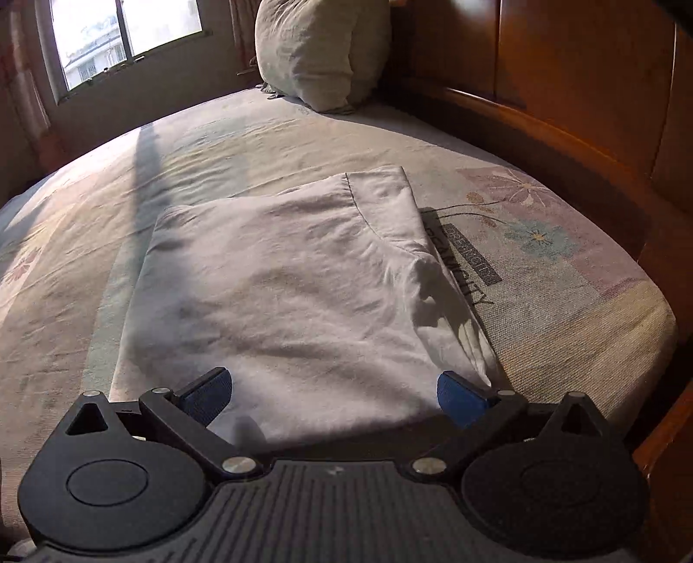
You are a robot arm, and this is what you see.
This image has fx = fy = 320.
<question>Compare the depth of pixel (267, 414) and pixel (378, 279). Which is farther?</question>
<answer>Pixel (378, 279).</answer>
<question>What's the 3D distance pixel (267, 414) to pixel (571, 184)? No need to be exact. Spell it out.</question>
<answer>Thirty-seven centimetres.</answer>
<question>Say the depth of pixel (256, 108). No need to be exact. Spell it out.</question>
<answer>Seventy-six centimetres.</answer>
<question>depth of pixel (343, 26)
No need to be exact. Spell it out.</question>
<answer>Forty-seven centimetres.</answer>
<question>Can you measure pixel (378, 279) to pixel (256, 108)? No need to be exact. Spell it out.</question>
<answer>Seventy-nine centimetres.</answer>
